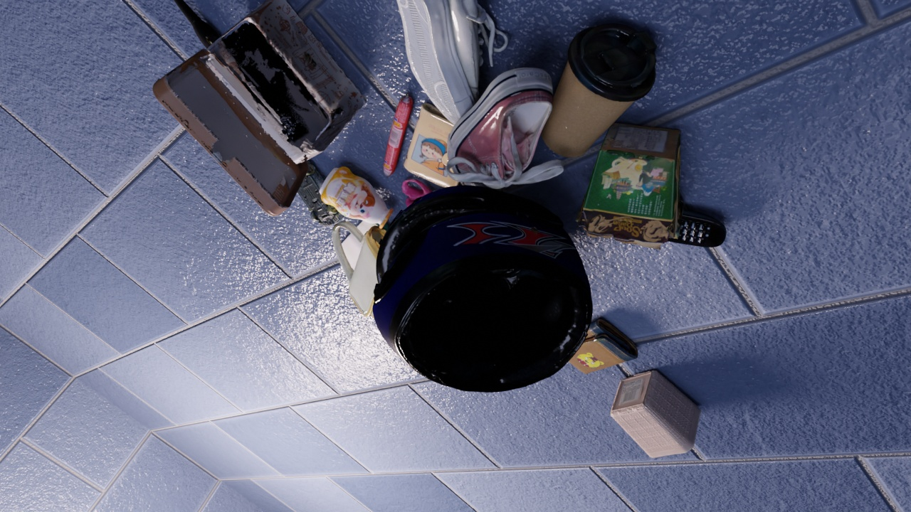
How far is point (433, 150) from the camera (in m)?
0.86
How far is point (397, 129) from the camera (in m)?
0.88
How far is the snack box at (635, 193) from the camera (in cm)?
74.0
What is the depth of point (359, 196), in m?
0.94
